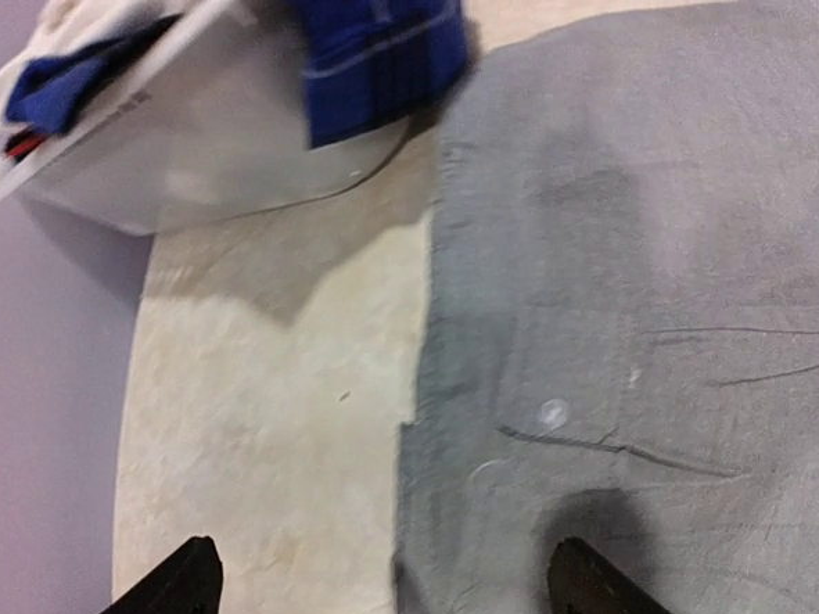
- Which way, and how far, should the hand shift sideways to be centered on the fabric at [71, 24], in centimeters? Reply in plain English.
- My estimate is 14.5 centimetres to the left.
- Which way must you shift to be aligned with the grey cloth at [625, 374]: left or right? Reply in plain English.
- right
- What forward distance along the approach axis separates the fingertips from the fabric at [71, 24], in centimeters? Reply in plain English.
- That'd be 13.6 centimetres.
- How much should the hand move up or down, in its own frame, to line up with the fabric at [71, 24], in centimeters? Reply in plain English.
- Should be 14.9 centimetres up.
